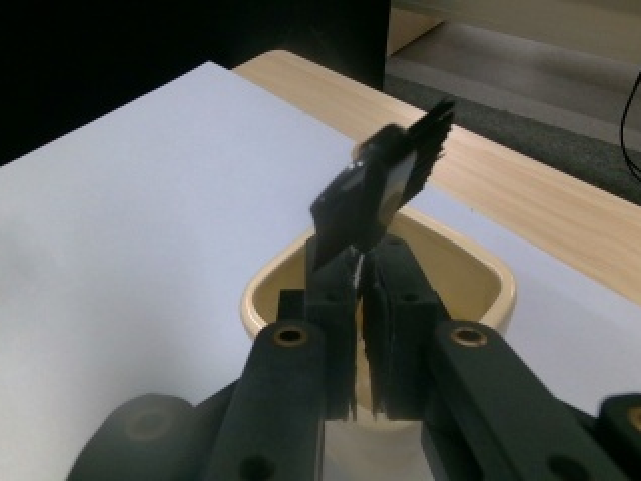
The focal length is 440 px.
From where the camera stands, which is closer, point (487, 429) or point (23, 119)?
point (487, 429)

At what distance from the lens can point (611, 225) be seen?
32.3cm

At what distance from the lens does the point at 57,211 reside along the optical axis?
1.265 feet

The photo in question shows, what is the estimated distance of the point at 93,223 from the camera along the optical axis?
0.37m

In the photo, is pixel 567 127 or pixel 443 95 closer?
pixel 567 127

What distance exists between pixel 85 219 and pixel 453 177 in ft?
1.06

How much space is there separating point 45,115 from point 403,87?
121.5 cm

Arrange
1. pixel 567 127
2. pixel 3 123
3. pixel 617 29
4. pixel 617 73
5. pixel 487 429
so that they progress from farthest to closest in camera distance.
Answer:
pixel 617 73
pixel 567 127
pixel 617 29
pixel 3 123
pixel 487 429

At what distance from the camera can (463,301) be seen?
0.593ft

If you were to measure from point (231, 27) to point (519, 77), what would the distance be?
43.29 inches

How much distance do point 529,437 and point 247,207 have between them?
32.2 cm

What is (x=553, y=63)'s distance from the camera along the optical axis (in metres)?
1.59

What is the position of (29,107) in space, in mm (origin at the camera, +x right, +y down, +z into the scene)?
(-546, -250, 797)

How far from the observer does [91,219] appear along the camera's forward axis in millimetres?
373

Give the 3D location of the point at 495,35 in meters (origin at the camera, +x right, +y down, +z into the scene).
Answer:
(0.717, -0.842, 1.781)

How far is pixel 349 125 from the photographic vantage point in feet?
1.47

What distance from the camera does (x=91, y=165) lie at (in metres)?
0.43

